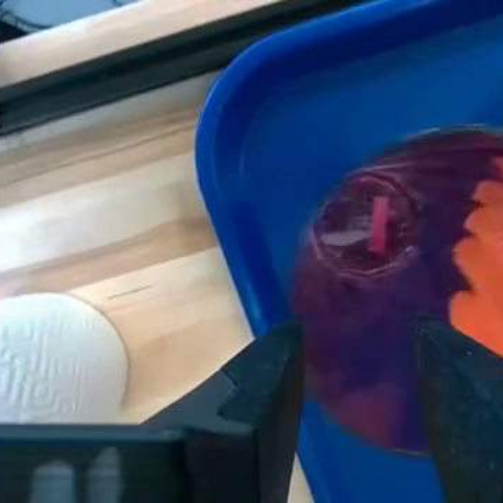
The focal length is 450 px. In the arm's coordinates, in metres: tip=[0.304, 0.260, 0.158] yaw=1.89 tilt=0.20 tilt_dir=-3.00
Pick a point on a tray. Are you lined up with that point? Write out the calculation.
Tray: at (398, 67)
Going straight down, the gripper lands at: (329, 248)
Gap right in the picture: about 0.040 m
Gap up in the picture: about 0.102 m
Picture right, in the arm's axes = (cos(yaw), sin(yaw)) = (cos(1.89), sin(1.89)) = (-0.314, 0.949)
Picture up, in the arm's axes = (-sin(yaw), cos(yaw)) = (-0.949, -0.314)
Move = gap right * picture right + gap up * picture up = 0.040 * (-0.314, 0.949) + 0.102 * (-0.949, -0.314) = (-0.109, 0.006) m
New position = tip + move = (0.304, 0.260) + (-0.109, 0.006) = (0.195, 0.266) m
Length of the move = sqrt((-0.109)^2 + 0.006^2) = 0.109 m
Lined up (within 0.02 m)? 0.109 >= 0.02, so no
